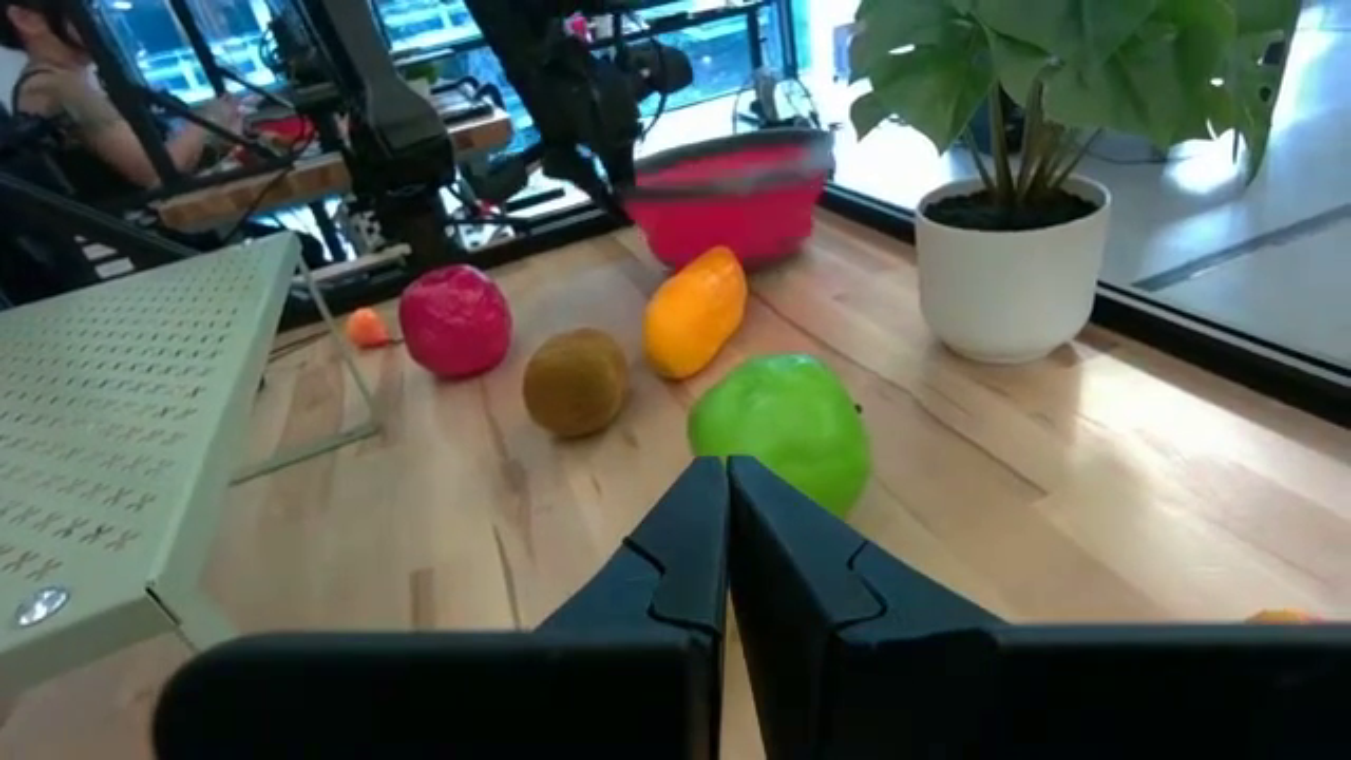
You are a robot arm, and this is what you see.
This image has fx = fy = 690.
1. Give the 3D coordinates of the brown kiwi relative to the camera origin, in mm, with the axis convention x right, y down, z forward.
(-52, 8, 378)
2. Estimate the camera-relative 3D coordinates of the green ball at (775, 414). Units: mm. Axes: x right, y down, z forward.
(41, 15, 269)
